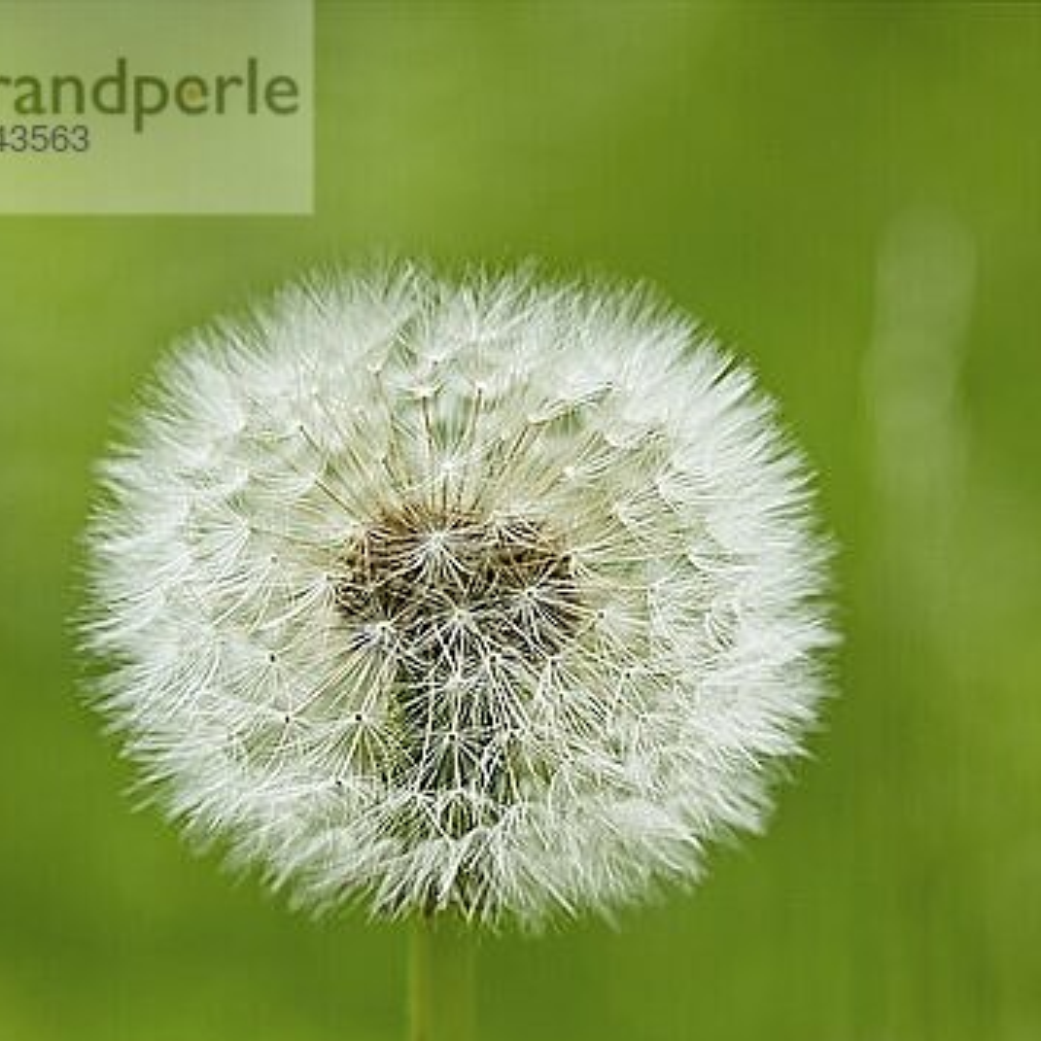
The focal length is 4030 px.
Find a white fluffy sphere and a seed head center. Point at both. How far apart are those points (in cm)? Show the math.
White fluffy sphere: pixel (462, 593), depth: about 24.0 cm
Seed head center: pixel (459, 584), depth: about 24.0 cm
Gap across the image: about 0.1 cm
Depth gap = 24.0 - 24.0 = 0.0 cm
Straight-line distance = sqrt(gap across the image^2 + depth gap^2) = sqrt(0.1^2 + 0.0^2) = 0.1 cm
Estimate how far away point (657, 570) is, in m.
0.255
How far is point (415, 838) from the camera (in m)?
0.240
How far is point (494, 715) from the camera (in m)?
0.245
